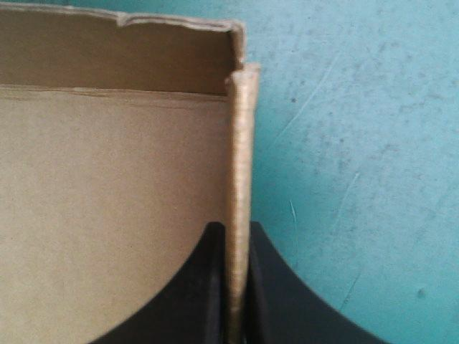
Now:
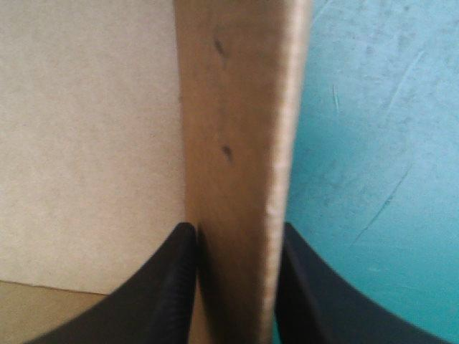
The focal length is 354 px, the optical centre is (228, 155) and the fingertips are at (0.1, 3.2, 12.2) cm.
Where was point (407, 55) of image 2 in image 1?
[346, 176]
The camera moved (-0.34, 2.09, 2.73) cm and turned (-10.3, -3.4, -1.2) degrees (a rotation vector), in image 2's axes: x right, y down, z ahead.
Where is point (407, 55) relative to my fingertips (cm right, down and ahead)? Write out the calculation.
Same point in image 1: (346, 176)
Lens distortion: small
Without the rotation = (346, 176) rotated by (10.3, 3.4, 1.2) degrees = (371, 115)
Disparity in y = 115 - 55 = 60 px
Pixels from centre = 115 - 155 = -40 px
Depth = (focal length · move down - pixels from centre · move ahead) / disparity = (354 · 2.09 - (-40) · 2.73) / 60 = (739.86 - (-109.2)) / 60 = 849.06 / 60 = 14.2 cm
Right of the camera = (x - centre x) · depth / focal length = (407 - 228) · 14.2 / 354 = 7.2 cm
Down from the camera = (y - centre y) · depth / focal length = (55 - 155) · 14.2 / 354 = -4.0 cm
From the fingertips = (right, down, depth) - fingertips = (7.2, -4.0, 14.2) - (0.1, 3.2, 12.2) = (7.1, -7.2, 2.0) cm
Would closing now pinch that exact spot? no
